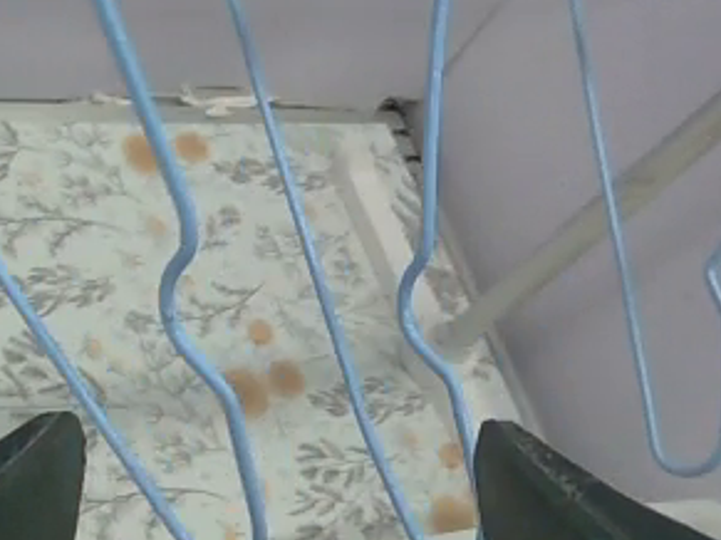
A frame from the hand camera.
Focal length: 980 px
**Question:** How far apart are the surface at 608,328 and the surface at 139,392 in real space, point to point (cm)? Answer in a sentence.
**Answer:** The vector from the surface at 608,328 to the surface at 139,392 has a length of 38.5 centimeters.

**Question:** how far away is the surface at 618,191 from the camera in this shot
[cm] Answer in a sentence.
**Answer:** The range from the camera to the surface at 618,191 is 60.3 centimeters.

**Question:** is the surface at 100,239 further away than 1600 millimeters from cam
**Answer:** no

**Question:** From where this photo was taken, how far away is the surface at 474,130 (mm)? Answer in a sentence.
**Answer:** The surface at 474,130 lies at roughly 902 millimeters from the camera.

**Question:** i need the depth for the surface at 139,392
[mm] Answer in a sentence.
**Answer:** From where the picture was taken, the surface at 139,392 is about 627 millimeters away.

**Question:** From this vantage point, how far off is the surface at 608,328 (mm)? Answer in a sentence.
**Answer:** From the viewpoint of this photo, the surface at 608,328 is 799 millimeters away.

